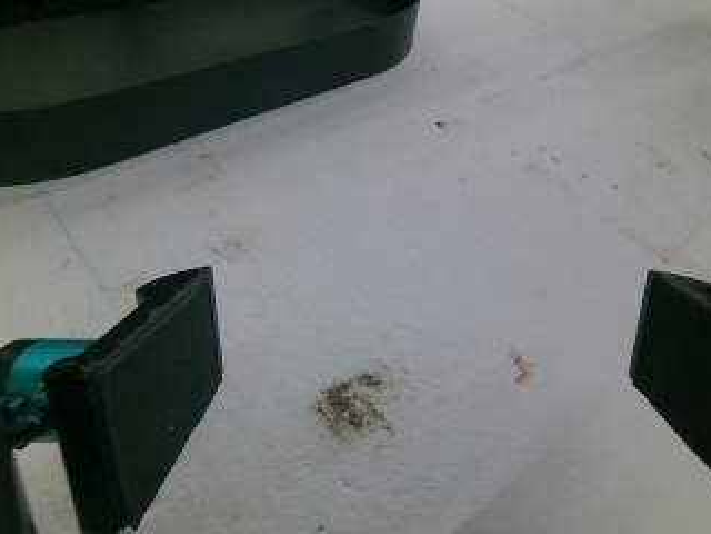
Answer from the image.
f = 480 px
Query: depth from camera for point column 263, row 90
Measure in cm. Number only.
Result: 22.7
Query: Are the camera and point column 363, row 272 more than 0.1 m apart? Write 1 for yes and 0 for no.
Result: 1
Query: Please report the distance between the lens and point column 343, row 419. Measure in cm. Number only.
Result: 14.0
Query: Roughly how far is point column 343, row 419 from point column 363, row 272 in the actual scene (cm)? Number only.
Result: 5.6
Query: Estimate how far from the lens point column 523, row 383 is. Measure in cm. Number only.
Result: 15.2
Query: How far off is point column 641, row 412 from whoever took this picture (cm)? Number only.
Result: 14.8
